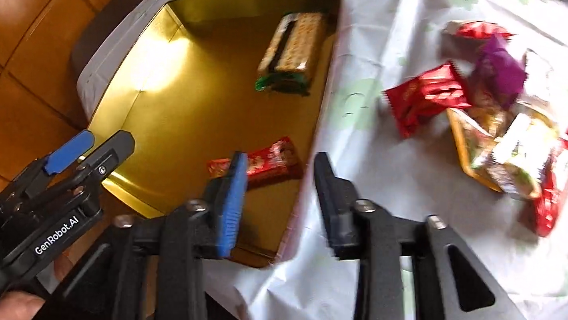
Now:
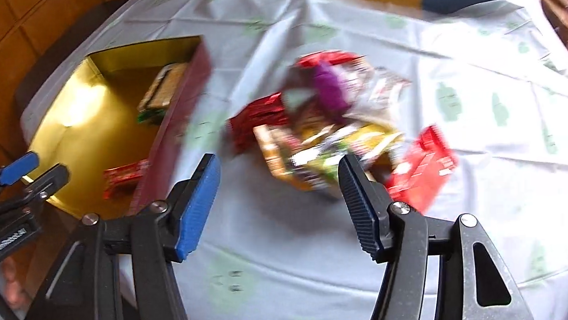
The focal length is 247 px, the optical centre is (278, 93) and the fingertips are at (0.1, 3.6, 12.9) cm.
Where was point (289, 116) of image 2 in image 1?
[467, 97]
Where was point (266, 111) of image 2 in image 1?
[444, 88]
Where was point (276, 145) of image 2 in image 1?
[463, 133]
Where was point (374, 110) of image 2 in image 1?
[541, 101]
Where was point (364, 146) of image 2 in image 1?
[542, 142]
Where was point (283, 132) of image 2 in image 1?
[467, 117]
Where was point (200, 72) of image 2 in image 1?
[342, 27]
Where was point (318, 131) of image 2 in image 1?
[494, 118]
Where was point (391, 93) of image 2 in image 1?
[548, 82]
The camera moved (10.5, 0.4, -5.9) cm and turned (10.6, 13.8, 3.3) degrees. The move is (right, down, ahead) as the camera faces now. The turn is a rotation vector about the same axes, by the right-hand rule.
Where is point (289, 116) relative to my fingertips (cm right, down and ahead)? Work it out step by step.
Match in image 1: (467, 97)
Lens distortion: too large to triangulate
Estimated depth ≈ 24.8 cm
Right of the camera = (x − centre x) × depth ÷ focal length = (289 − 278) × 24.8 ÷ 247 = 1.1 cm
Down from the camera = (y − centre y) × depth ÷ focal length = (116 − 93) × 24.8 ÷ 247 = 2.3 cm
Offset = (right, down, depth) − fingertips = (1.1, 2.3, 24.8) − (0.1, 3.6, 12.9) = (1.0, -1.3, 11.9) cm
Between the fingers? no
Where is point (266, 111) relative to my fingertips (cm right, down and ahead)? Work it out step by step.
Match in image 1: (444, 88)
Lens distortion: too large to triangulate
Estimated depth ≈ 25.4 cm
Right of the camera = (x − centre x) × depth ÷ focal length = (266 − 278) × 25.4 ÷ 247 = -1.2 cm
Down from the camera = (y − centre y) × depth ÷ focal length = (111 − 93) × 25.4 ÷ 247 = 1.9 cm
Offset = (right, down, depth) − fingertips = (-1.2, 1.9, 25.4) − (0.1, 3.6, 12.9) = (-1.3, -1.7, 12.5) cm
Between the fingers? no
